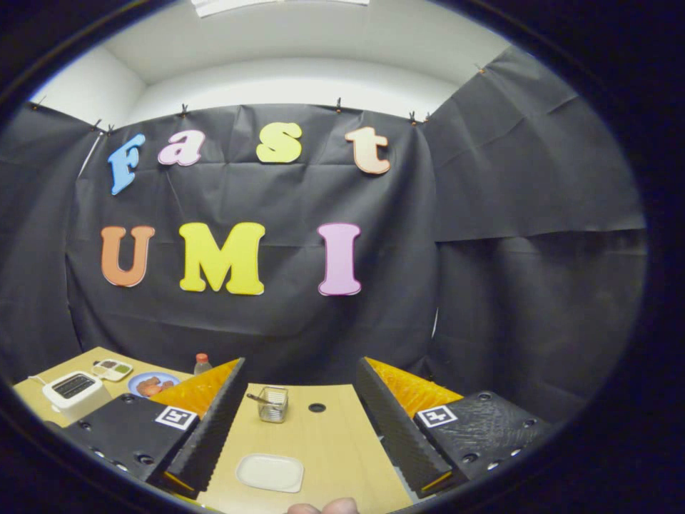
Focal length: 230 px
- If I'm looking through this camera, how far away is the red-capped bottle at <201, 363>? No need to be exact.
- Approximately 462 mm.
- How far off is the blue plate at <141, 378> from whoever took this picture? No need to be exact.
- That's 449 mm.
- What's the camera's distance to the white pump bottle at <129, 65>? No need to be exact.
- I don't see a white pump bottle.
